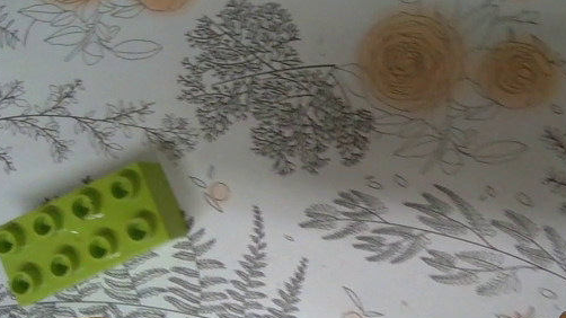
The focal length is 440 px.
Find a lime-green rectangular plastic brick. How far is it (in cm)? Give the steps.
Position in the image: (85, 230)
Edges: (5, 269), (173, 191)
Apparent span = sqrt((173 - 5)^2 + (269 - 191)^2) = 185 px
True span ≈ 6.7 cm
Distance = focal length * true span / apparent span = 440 * 6.7 / 185 = 15.9 cm
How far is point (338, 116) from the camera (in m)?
0.174
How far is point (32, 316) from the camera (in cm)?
18.1
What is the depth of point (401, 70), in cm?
17.3
